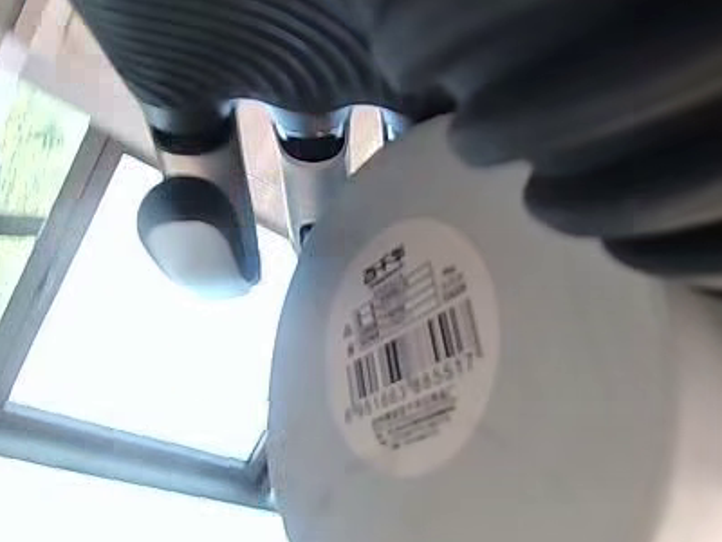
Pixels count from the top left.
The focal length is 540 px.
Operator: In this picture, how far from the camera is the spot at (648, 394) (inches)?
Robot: 2.4 in
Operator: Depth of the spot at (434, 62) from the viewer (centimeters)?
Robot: 6.0 cm
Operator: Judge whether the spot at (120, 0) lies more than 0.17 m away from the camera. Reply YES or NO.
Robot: NO
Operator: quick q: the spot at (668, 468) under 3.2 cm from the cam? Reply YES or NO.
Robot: NO
